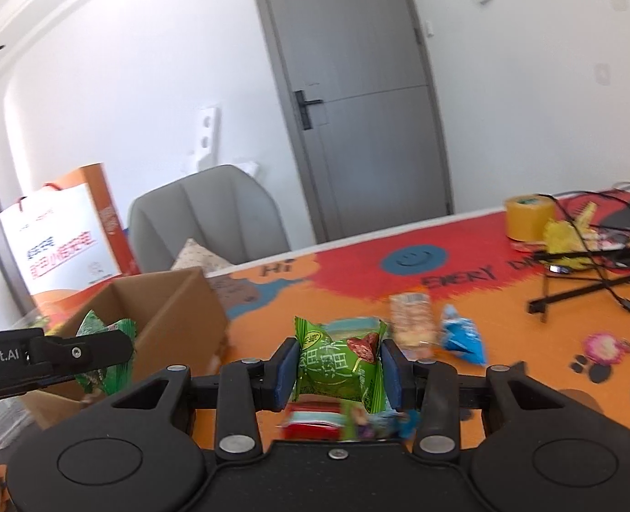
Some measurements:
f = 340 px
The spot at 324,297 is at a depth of 425mm.
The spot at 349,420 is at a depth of 210mm.
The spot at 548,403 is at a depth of 64mm.
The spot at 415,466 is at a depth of 49mm.
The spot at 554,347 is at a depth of 234mm.
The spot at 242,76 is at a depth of 1702mm.
